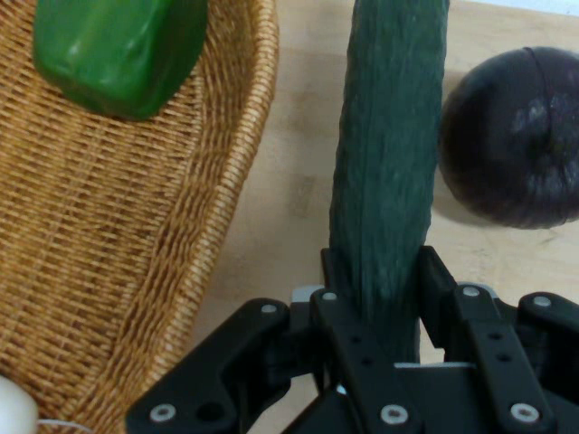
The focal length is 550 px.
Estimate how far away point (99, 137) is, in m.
0.298
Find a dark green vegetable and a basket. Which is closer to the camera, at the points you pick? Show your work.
Dark green vegetable: at (118, 56), depth ≈ 24.6 cm
Basket: at (118, 208), depth ≈ 28.8 cm
Depths: 24.6 < 28.8
Closer: dark green vegetable
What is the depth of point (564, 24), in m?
0.309
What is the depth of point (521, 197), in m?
0.231
